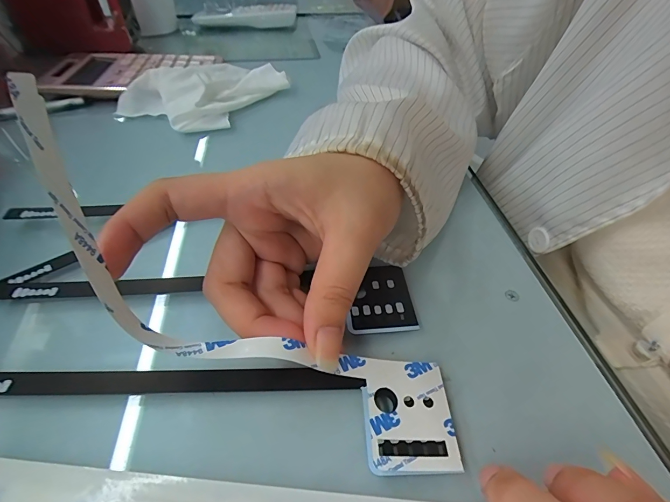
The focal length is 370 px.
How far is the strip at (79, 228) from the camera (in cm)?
13.7
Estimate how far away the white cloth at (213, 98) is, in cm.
38.5
